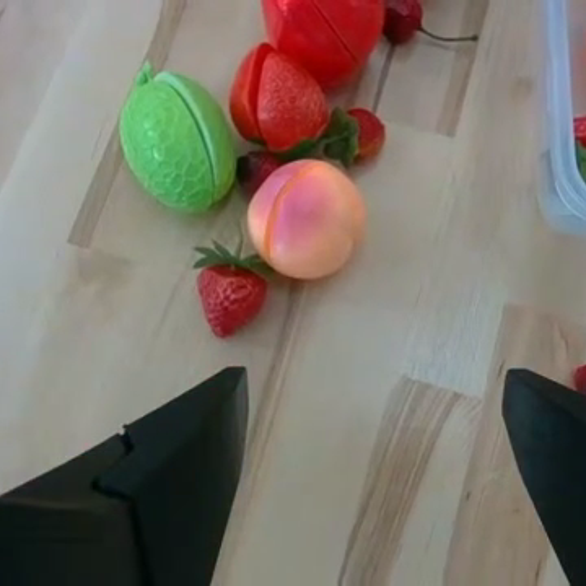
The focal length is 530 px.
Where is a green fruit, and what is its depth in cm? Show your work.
Pixel: (178, 142)
Endpoints: (121, 113), (234, 170)
Apparent size = √((234 - 121)² + (170 - 113)²) = 127 px
True size ≈ 5.8 cm
Distance from the camera = focal length · true size / apparent size = 530 · 5.8 / 127 = 24.2 cm
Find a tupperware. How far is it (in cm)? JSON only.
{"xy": [570, 205], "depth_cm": 20.8}
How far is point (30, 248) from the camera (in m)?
0.266
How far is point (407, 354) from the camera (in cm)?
25.4
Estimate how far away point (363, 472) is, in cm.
24.3
